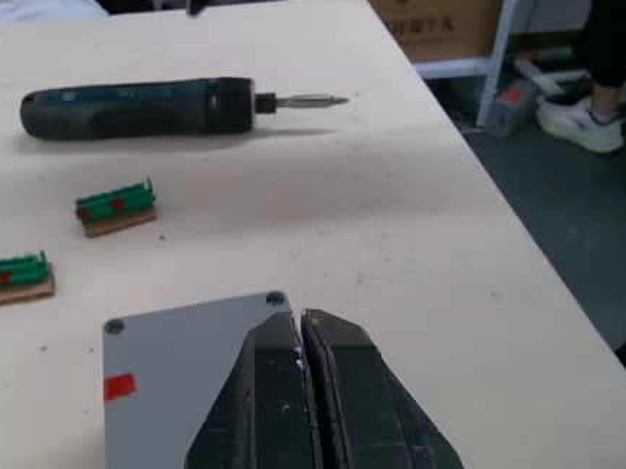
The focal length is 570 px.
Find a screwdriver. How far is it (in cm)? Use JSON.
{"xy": [200, 105], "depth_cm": 39.6}
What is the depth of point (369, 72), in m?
0.49
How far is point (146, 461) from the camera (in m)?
0.17
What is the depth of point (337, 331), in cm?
8.0
